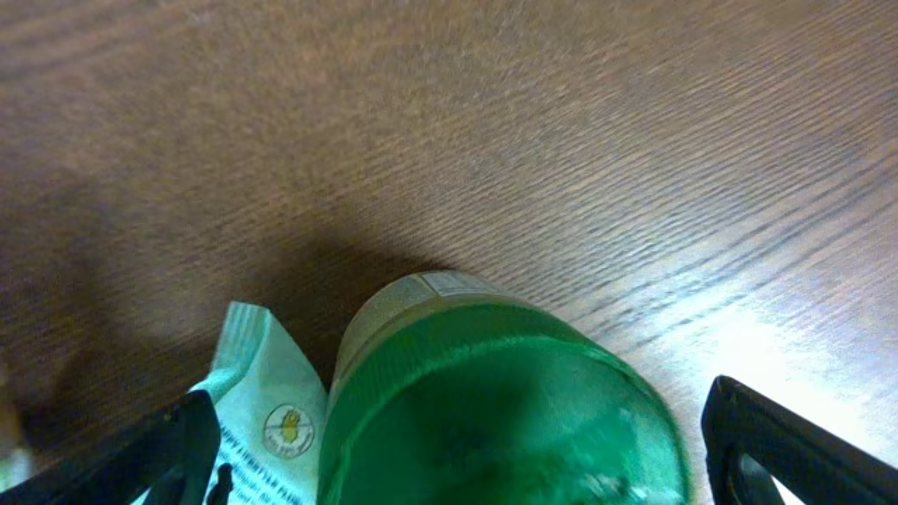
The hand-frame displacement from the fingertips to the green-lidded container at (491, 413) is 0.8 cm to the right, 1.4 cm up and 1.4 cm back.
